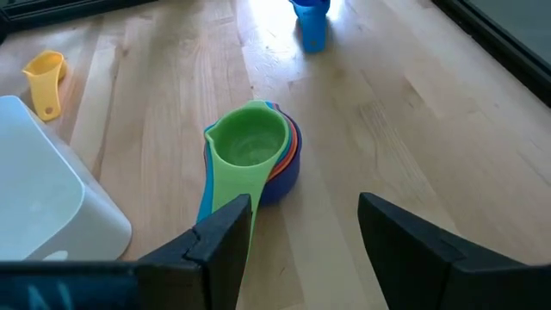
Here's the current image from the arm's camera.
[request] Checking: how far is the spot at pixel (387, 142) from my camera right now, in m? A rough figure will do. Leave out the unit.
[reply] 0.29
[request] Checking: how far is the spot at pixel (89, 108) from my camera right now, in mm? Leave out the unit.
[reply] 371
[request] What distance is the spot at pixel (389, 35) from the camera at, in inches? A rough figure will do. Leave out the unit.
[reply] 15
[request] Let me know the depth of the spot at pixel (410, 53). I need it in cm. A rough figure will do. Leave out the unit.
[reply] 36
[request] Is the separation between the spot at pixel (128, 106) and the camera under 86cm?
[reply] Yes
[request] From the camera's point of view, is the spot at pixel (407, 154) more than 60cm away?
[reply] No
